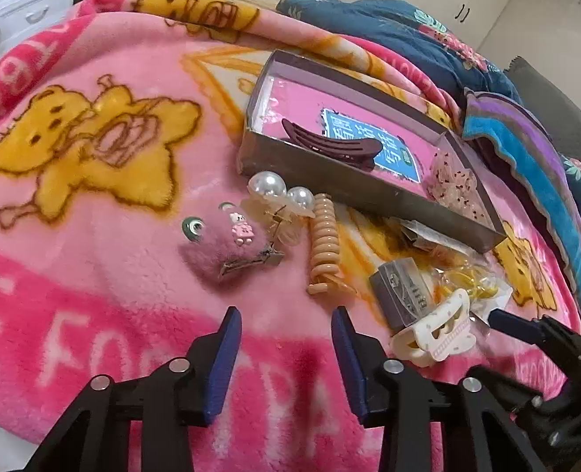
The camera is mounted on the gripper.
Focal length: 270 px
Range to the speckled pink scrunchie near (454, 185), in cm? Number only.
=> 26.1
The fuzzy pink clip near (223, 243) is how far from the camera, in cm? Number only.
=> 12.9
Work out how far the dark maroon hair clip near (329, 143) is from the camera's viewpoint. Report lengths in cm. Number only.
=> 24.7
